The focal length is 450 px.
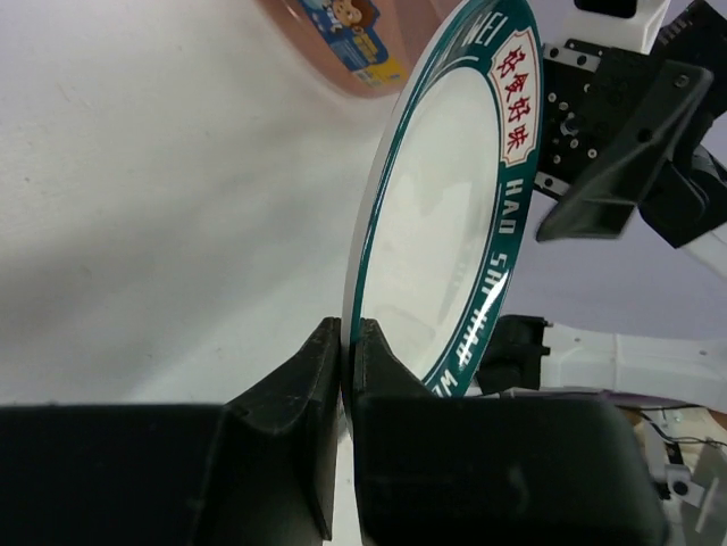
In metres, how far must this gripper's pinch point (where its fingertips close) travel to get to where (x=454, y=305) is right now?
0.119

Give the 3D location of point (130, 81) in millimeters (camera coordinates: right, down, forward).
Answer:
(-156, -130, 289)

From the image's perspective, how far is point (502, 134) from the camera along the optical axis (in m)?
0.236

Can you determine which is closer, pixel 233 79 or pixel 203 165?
pixel 203 165

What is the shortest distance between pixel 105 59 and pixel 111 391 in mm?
206

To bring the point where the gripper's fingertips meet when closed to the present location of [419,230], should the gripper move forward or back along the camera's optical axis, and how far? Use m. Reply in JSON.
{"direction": "forward", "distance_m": 0.042}

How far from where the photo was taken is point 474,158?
0.719 feet

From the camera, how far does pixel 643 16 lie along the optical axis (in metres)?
0.257

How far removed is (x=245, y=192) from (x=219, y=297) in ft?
0.304

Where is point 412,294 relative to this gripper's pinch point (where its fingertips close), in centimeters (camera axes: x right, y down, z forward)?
(2.7, -0.9, 5.6)

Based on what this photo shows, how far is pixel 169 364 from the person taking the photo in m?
0.295

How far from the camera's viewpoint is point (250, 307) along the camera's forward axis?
0.362m

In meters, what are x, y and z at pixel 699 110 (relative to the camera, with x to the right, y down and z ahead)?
(0.227, -0.115, 0.300)

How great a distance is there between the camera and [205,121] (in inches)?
13.35

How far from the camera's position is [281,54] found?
0.426 m

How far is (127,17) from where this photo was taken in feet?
0.957

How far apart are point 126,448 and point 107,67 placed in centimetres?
32.0

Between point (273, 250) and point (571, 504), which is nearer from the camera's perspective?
point (571, 504)

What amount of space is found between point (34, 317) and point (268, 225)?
0.194m

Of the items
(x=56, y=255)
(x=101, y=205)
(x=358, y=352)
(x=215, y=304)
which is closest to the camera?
(x=358, y=352)

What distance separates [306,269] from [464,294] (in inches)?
8.05

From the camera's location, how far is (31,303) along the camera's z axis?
23.0cm

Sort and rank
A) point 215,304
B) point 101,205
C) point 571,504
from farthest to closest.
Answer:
point 215,304 > point 101,205 > point 571,504

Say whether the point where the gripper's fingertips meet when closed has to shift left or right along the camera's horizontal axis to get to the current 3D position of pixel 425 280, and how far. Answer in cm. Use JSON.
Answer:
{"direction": "right", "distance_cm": 3.4}

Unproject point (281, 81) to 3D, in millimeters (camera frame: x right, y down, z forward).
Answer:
(-82, -189, 422)

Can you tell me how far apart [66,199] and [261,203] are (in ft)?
0.519
